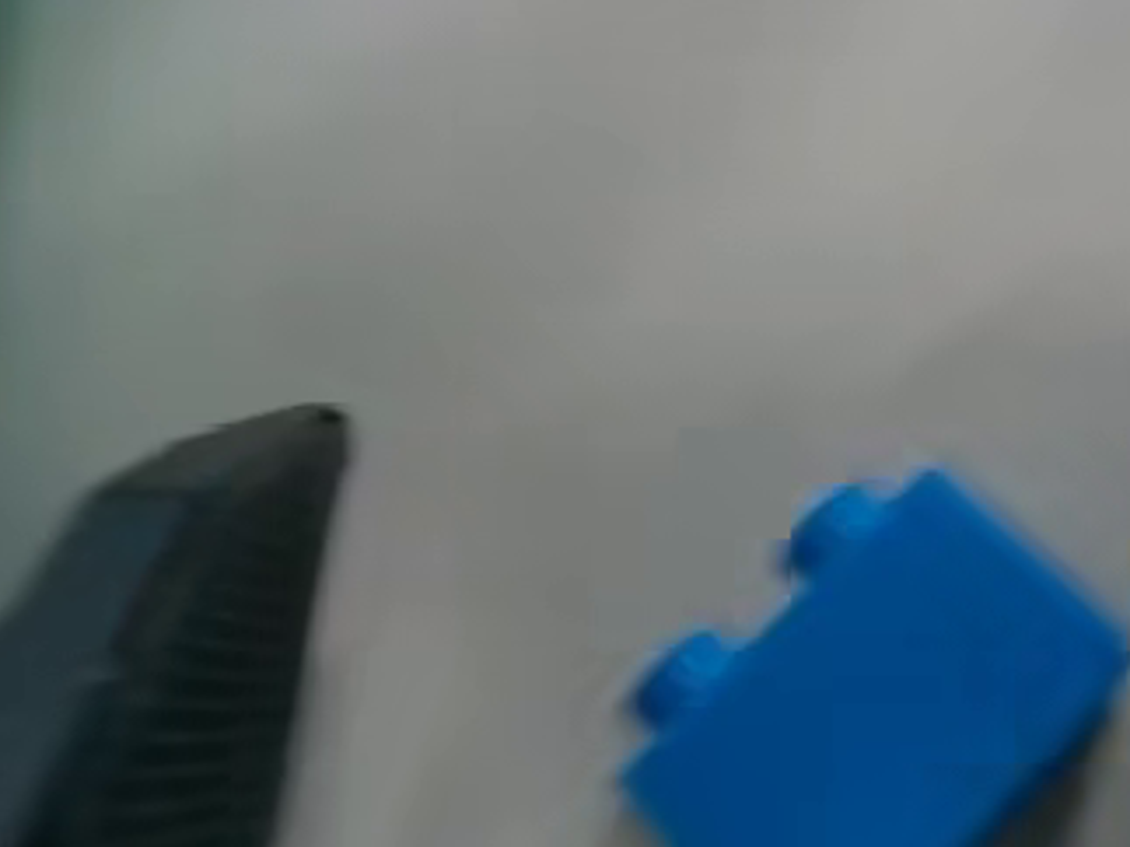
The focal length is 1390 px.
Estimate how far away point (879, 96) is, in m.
0.127
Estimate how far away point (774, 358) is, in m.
0.123
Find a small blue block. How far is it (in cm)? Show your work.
Pixel: (830, 757)
Endpoints: (770, 624), (982, 842)
Size in pixels = sqrt((982 - 770)**2 + (842 - 624)**2) = 304 px
Real size ~ 2.0 cm
Distance = focal length * real size / size in pixels = 1390 * 2.0 / 304 = 9.1 cm
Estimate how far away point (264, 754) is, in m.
0.086
